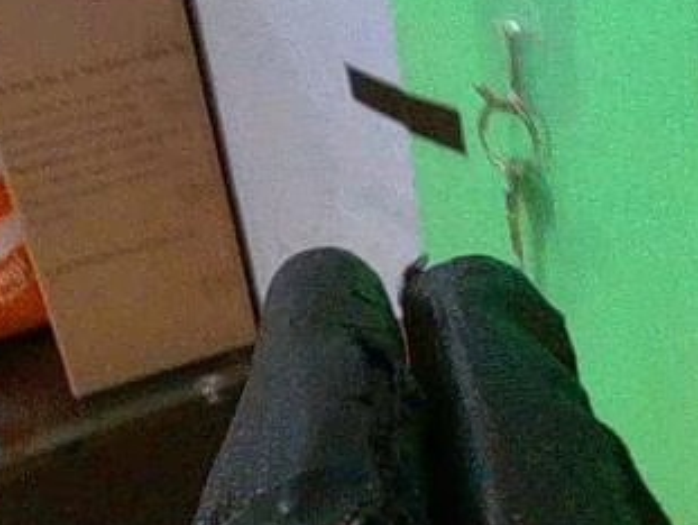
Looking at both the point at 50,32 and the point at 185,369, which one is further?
the point at 185,369

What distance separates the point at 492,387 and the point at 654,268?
0.187 metres

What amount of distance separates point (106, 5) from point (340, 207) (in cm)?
27.7

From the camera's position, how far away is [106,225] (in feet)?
2.245

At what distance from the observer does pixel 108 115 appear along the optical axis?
660mm

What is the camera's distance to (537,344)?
80 millimetres

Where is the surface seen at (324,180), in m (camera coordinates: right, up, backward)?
(-0.014, 0.045, -0.494)

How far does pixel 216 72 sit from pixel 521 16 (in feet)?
1.398

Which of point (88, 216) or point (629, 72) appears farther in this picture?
point (88, 216)

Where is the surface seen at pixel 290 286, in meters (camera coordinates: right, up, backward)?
(-0.006, -0.002, -0.089)

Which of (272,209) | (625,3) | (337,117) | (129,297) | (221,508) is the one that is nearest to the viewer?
(221,508)

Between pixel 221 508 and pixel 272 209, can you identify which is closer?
pixel 221 508

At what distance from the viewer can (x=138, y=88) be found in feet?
2.165

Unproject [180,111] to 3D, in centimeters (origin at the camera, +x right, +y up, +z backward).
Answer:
(-12.8, 11.5, -67.4)

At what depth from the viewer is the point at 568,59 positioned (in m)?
0.250

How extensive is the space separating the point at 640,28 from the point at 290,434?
0.186 meters

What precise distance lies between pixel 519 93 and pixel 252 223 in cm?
43.7

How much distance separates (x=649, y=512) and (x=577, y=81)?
20.0cm

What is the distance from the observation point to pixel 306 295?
0.282 ft

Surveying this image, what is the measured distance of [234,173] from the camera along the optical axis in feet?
2.301

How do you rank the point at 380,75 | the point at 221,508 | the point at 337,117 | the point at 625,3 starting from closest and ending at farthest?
the point at 221,508, the point at 625,3, the point at 380,75, the point at 337,117

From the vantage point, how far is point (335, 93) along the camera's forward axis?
0.438 meters

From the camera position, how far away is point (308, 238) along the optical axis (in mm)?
566
